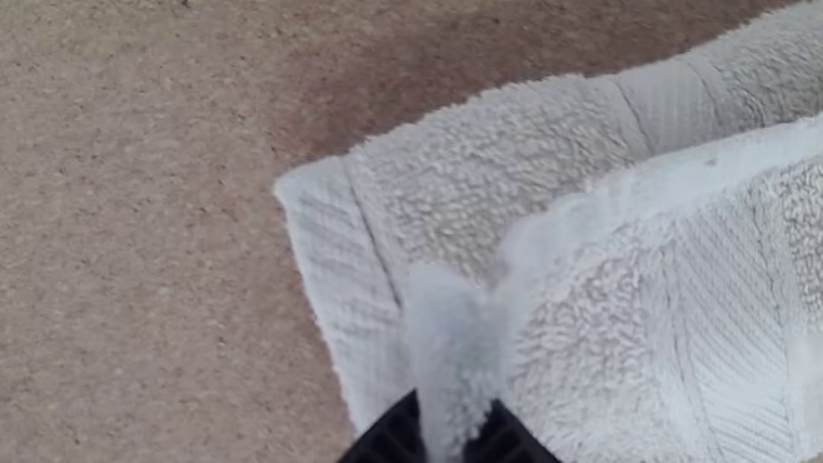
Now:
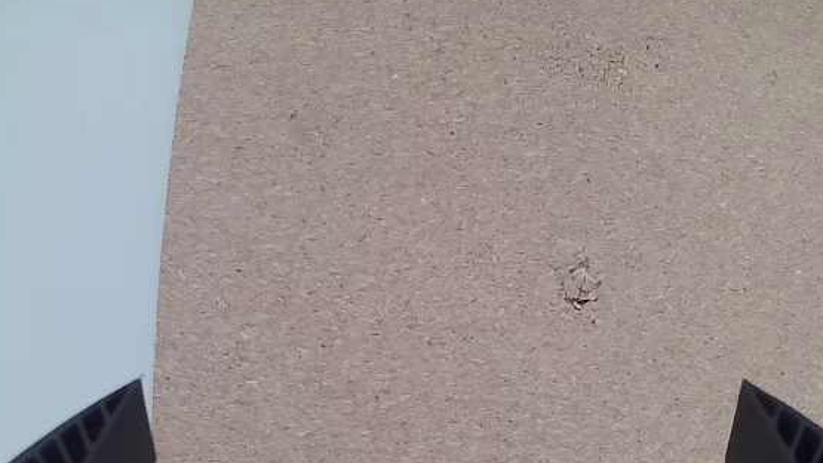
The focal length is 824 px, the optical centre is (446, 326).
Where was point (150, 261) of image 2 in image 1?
out of view
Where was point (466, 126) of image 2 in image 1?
out of view
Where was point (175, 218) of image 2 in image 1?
out of view
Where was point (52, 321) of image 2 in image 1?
out of view
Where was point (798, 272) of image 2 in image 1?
out of view
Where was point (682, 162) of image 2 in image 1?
out of view
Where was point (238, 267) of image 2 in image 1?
out of view
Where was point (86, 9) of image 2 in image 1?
out of view
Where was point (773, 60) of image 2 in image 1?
out of view
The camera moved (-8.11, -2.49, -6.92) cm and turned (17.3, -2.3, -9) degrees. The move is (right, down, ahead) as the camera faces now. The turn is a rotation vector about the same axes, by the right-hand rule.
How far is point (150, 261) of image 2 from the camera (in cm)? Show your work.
Same point in image 1: out of view, so can't triangulate
Depth ≈ 22.4 cm
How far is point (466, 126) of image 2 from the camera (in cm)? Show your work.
Same point in image 1: out of view, so can't triangulate
Depth ≈ 23.4 cm
